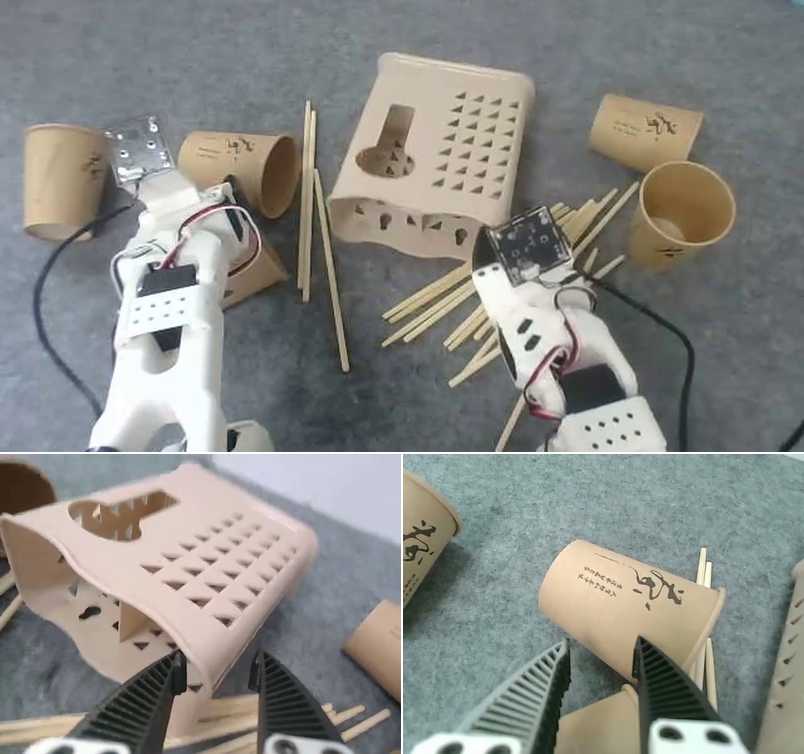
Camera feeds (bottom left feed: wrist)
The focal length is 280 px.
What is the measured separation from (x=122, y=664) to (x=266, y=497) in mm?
270

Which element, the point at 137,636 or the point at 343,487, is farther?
the point at 343,487

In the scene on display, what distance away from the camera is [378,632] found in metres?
0.205

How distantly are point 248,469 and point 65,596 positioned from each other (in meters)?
0.300

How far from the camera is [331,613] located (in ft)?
0.844

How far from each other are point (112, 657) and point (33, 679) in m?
0.050

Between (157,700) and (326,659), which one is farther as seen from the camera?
(326,659)

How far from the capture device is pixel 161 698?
9.8cm

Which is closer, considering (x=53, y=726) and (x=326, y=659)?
(x=53, y=726)

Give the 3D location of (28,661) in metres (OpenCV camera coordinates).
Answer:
(-0.111, 0.039, 0.188)

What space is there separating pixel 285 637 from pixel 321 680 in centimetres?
4.1

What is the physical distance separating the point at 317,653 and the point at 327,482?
9.80 inches

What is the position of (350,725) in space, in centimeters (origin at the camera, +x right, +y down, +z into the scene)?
(10.7, 8.7, 20.0)

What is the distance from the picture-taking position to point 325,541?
319 millimetres

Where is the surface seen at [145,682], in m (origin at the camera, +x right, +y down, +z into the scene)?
(-0.019, 0.029, 0.104)

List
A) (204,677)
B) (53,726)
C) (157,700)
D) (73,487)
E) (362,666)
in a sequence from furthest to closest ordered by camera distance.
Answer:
(73,487)
(362,666)
(53,726)
(204,677)
(157,700)

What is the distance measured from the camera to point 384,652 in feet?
0.668

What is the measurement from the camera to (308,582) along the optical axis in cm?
27.6

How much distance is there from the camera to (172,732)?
176 mm

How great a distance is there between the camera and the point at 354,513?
369 mm

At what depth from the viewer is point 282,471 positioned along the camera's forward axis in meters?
0.379

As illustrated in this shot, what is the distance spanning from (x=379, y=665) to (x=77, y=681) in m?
0.212

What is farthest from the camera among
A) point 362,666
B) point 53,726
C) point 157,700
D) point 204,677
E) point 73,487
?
point 73,487
